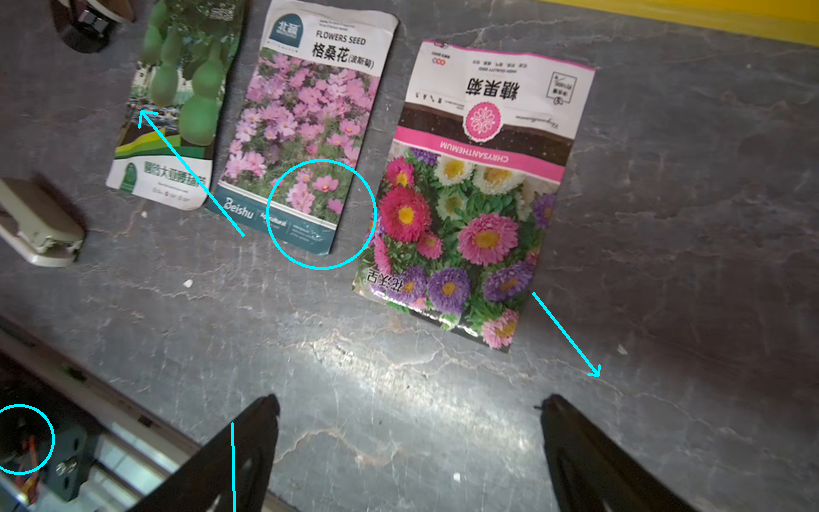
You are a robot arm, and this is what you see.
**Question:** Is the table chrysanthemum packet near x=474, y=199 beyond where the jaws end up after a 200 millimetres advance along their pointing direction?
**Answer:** No.

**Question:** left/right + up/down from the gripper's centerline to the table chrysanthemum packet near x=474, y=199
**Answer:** Right: 45 millimetres, up: 32 millimetres.

